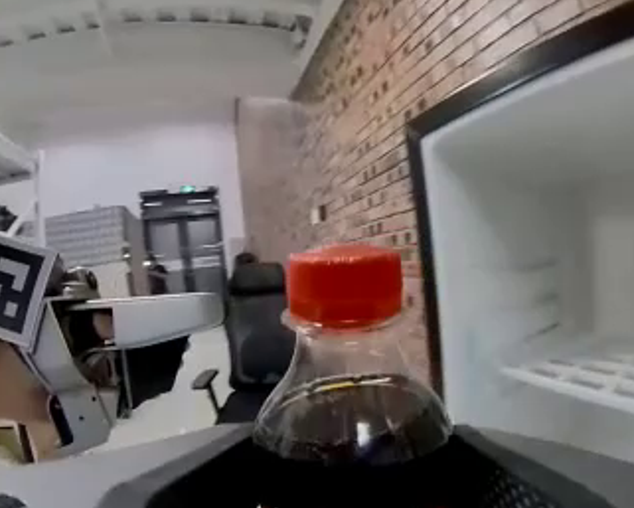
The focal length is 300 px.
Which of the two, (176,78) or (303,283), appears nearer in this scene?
(303,283)

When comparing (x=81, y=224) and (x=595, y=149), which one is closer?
(x=595, y=149)

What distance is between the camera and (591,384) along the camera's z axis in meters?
0.149

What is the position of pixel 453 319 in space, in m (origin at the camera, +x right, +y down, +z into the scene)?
(0.111, 0.053, 0.225)

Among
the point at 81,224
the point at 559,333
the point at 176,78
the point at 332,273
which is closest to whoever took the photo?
the point at 332,273

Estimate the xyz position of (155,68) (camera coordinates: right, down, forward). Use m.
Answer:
(-1.149, -1.291, 1.826)

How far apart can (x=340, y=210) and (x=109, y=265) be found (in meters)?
2.160

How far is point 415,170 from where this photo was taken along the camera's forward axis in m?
0.244

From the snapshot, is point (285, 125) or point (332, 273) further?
point (285, 125)

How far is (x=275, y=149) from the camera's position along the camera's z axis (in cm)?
301.7

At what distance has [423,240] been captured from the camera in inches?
9.52

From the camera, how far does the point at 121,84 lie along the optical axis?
187.1 cm

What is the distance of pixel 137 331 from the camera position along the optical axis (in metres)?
0.179

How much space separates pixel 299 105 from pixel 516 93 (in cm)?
229.4

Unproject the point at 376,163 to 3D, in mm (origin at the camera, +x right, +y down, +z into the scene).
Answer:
(245, -388, 1224)

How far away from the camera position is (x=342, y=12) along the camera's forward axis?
1372 mm

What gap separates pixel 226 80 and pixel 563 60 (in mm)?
2401

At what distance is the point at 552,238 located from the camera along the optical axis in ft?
0.922

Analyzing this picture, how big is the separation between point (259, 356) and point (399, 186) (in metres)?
1.158

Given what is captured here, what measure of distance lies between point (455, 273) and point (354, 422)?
0.183 meters

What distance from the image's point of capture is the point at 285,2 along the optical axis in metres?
1.622

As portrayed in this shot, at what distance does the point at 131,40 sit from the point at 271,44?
3.290ft

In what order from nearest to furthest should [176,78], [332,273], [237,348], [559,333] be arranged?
[332,273]
[559,333]
[237,348]
[176,78]
